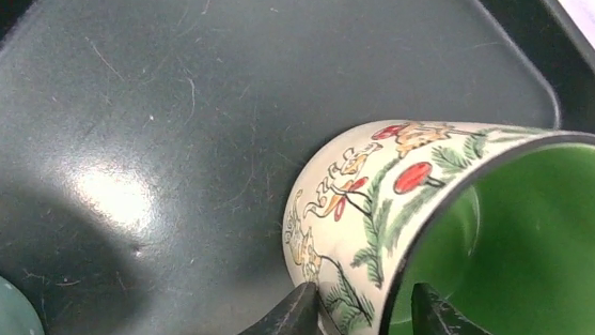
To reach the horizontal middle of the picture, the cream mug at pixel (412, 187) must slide left.
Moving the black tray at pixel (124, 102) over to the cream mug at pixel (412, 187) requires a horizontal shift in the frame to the right.
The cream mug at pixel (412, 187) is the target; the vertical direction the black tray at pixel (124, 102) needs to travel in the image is down.
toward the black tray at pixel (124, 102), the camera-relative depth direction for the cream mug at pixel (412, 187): farther
